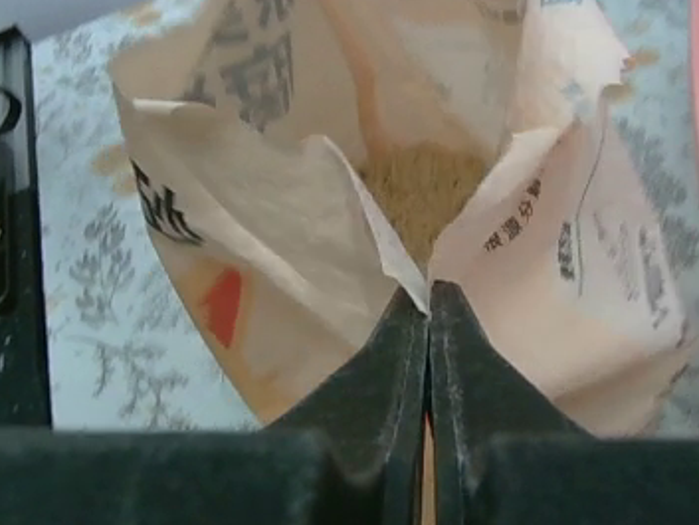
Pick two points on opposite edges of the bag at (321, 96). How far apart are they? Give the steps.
Physical size ≈ 11.1 cm
Endpoints: (124, 142), (613, 30)
Size in the image = √((613 - 124)² + (142 - 30)²) = 502 px
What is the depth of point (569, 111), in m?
0.170
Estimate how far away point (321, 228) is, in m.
0.162
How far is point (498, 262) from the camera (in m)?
0.161
